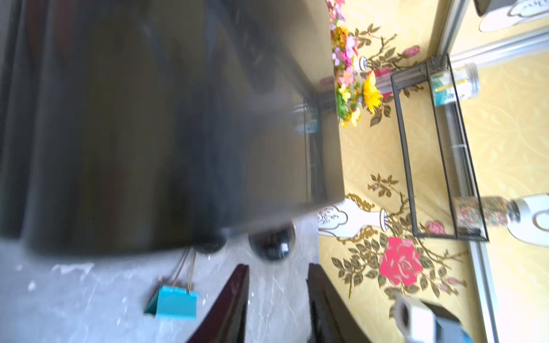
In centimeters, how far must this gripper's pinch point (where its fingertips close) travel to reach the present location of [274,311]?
35.7

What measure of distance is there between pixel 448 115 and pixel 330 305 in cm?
64.2

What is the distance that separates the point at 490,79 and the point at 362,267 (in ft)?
2.072

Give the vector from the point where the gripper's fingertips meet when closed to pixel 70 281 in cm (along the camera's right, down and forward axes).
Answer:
(-15.9, 3.3, 5.3)

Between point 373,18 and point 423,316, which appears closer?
point 423,316

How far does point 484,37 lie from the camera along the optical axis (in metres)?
0.513

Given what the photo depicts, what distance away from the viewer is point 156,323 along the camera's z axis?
7.74 inches

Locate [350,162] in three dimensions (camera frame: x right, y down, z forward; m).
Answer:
(0.267, -0.014, 0.689)

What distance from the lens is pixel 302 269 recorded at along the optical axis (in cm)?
50.6

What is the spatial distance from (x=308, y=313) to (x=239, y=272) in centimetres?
54.2

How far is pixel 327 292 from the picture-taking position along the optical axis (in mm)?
69

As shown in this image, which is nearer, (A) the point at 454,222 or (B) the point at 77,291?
(B) the point at 77,291

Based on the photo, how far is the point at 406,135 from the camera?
617 millimetres

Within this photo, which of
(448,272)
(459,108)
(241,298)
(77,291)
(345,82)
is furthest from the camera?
(448,272)

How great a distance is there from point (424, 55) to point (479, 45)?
13.3 cm

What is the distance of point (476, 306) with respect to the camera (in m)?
0.477

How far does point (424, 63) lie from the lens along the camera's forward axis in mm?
563

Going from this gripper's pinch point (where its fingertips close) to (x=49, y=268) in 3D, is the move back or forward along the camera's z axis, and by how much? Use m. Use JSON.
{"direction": "forward", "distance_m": 0.044}

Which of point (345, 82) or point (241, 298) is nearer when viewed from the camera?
point (241, 298)

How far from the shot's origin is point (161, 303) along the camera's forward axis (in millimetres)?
190

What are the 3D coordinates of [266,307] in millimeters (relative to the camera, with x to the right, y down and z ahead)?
(-17, 247, 359)

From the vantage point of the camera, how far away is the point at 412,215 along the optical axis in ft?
1.610

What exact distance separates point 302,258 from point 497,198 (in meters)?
0.452

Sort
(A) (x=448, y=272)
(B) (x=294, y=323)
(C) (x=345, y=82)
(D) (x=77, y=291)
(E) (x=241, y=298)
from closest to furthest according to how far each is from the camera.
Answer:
(E) (x=241, y=298)
(D) (x=77, y=291)
(C) (x=345, y=82)
(B) (x=294, y=323)
(A) (x=448, y=272)

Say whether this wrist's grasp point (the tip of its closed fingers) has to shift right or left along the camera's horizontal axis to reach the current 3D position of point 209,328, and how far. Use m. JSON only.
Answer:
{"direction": "left", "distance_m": 0.021}

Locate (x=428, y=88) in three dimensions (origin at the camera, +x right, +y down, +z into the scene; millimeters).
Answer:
(484, -232, 607)

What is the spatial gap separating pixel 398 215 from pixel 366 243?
0.422 ft
